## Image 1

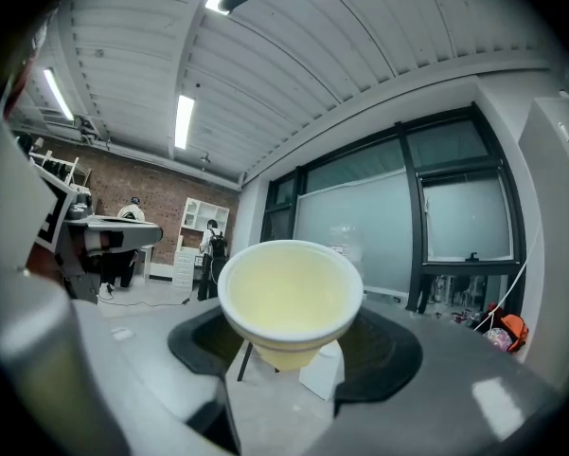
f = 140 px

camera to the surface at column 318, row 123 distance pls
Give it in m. 1.64
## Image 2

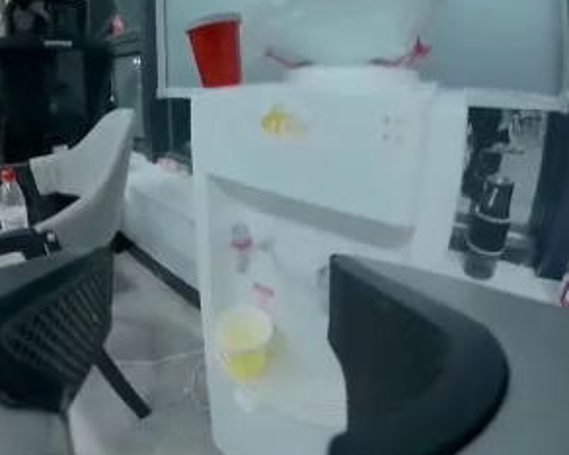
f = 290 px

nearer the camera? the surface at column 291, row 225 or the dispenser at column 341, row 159 dispenser at column 341, row 159
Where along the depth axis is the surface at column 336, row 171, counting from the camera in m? 0.26
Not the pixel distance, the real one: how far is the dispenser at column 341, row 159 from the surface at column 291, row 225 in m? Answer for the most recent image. 0.13
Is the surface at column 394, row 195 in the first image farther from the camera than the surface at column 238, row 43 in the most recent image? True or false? true
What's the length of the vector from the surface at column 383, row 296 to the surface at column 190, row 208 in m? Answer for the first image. 3.68
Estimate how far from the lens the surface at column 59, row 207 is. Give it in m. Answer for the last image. 0.77
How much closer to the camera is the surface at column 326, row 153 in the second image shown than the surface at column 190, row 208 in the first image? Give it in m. 2.60
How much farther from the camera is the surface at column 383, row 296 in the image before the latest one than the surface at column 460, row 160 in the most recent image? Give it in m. 0.90
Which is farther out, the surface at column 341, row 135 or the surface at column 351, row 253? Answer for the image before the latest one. surface at column 341, row 135
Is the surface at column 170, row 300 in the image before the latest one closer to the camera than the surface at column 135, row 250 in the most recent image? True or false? false
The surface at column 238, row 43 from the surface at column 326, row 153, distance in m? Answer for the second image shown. 0.17
